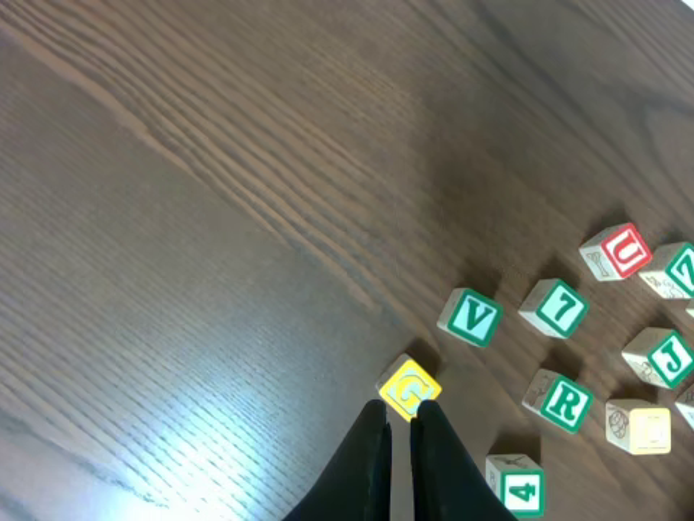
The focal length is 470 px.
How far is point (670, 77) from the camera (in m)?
0.371
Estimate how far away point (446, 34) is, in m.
0.350
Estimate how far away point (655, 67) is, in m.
0.370
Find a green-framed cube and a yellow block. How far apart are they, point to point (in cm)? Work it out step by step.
Green-framed cube: at (555, 306), depth ≈ 31.3 cm
Yellow block: at (411, 388), depth ≈ 29.7 cm
Gap in the image plane ≈ 10.9 cm
Depth gap = 31.3 − 29.7 = 1.6 cm
Total distance = √(gap in the image plane² + depth gap²) = √(10.9² + 1.6²) = 11.0 cm
